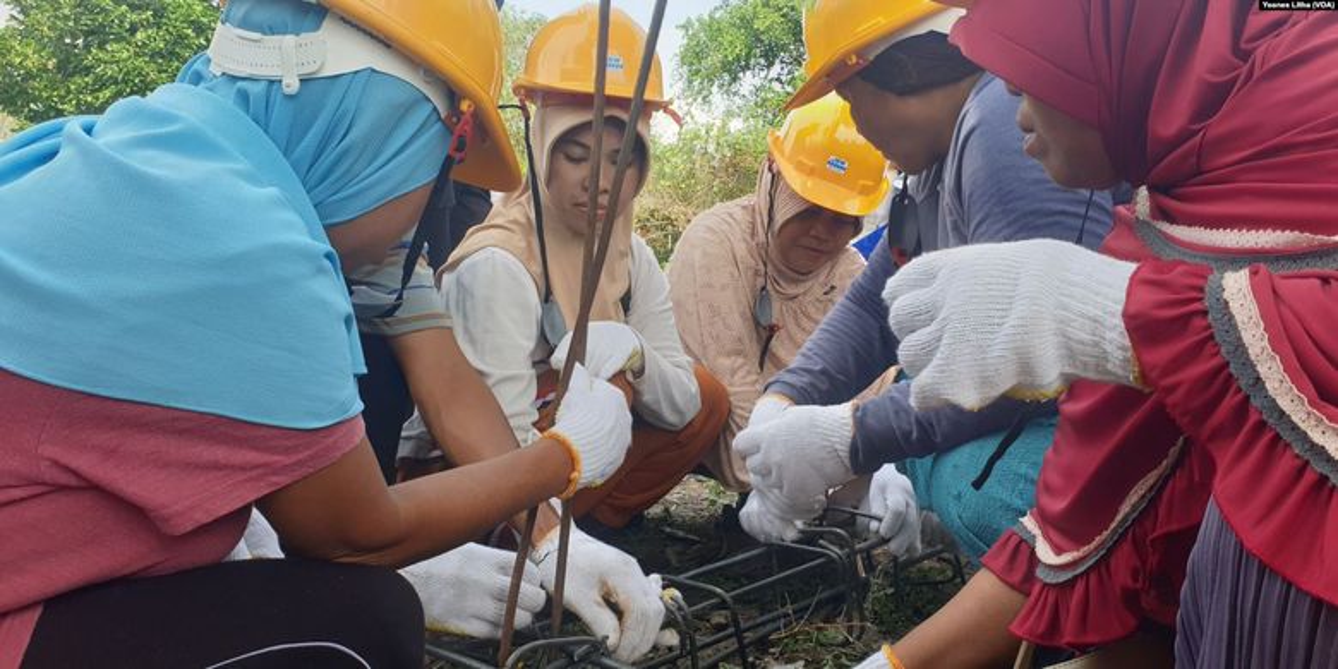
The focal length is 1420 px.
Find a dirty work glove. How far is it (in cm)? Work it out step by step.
Pixel: (1009, 321)
Edges: (892, 330), (1122, 313)
Span in pixels = √((1122 − 892)² + (330 − 313)²) = 231 px
True span ≈ 18.8 cm
Distance = focal length × true span / span in pixels = 1420 × 18.8 / 231 = 115.6 cm
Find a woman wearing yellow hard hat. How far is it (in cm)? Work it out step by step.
Pixel: (776, 259)
Edges: (704, 462), (844, 105)
Span in pixels = √((844 − 704)² + (462 − 105)²) = 383 px
True span ≈ 69.0 cm
Distance = focal length × true span / span in pixels = 1420 × 69.0 / 383 = 255.8 cm
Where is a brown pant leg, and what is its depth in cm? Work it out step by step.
Pixel: (656, 460)
Edges: (594, 518), (728, 393)
Span in pixels = √((728 − 594)² + (518 − 393)²) = 183 px
True span ≈ 29.3 cm
Distance = focal length × true span / span in pixels = 1420 × 29.3 / 183 = 227.4 cm
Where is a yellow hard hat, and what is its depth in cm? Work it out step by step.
Pixel: (829, 158)
Edges: (788, 115), (875, 206)
Span in pixels = √((875 − 788)² + (206 − 115)²) = 126 px
True span ≈ 22.4 cm
Distance = focal length × true span / span in pixels = 1420 × 22.4 / 126 = 252.4 cm
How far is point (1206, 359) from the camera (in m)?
1.075
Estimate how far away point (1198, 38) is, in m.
1.187
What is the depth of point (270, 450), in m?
1.185
